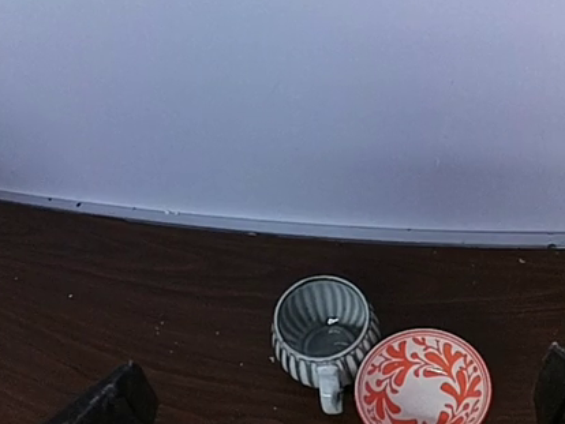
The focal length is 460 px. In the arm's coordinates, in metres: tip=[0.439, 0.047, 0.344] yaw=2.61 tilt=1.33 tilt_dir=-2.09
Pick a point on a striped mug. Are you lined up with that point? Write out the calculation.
Striped mug: at (325, 322)
Going straight down, the gripper lands: below the image
Offset right in the image ~ -0.037 m
Offset up in the image ~ 0.197 m
Image right, in the arm's axes = (cos(yaw), sin(yaw)) = (cos(2.61), sin(2.61)) = (-0.862, 0.507)
Image up, in the arm's axes = (-sin(yaw), cos(yaw)) = (-0.507, -0.862)
Move = offset right * image right + offset up * image up = -0.037 * (-0.862, 0.507) + 0.197 * (-0.507, -0.862) = (-0.068, -0.189) m
Target = tip + move = (0.439, 0.047) + (-0.068, -0.189) = (0.371, -0.142) m
Length of the move = sqrt((-0.068)**2 + (-0.189)**2) = 0.201 m
Lined up (within 0.02 m)? 0.201 >= 0.02, so no
